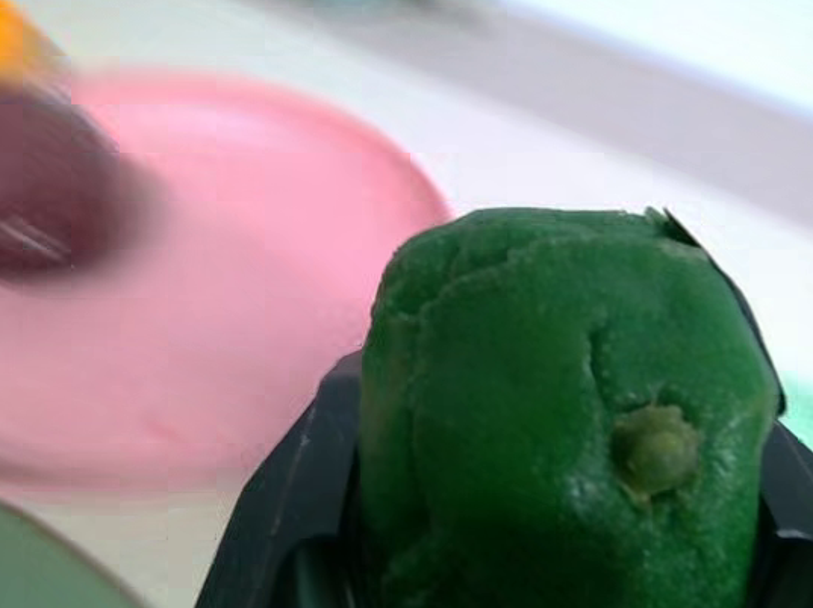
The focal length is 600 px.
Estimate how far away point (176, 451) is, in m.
0.15
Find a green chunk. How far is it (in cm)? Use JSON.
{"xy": [565, 443], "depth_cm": 5.5}
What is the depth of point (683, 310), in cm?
6.0
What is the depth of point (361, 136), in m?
0.25
